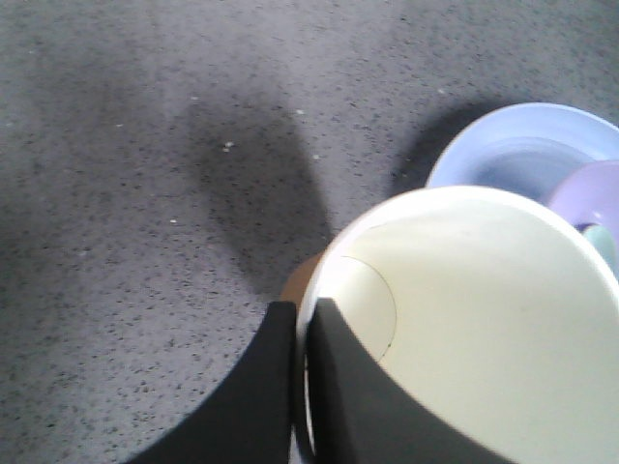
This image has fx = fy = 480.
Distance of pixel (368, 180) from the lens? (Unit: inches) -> Its depth is about 12 inches.
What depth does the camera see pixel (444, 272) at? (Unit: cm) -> Roughly 17 centimetres.
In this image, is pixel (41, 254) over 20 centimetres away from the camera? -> Yes
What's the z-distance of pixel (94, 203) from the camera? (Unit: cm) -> Estimated at 27 centimetres.
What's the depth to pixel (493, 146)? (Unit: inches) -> Somewhere near 12 inches.
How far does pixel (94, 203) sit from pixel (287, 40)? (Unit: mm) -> I'd say 166 millimetres.
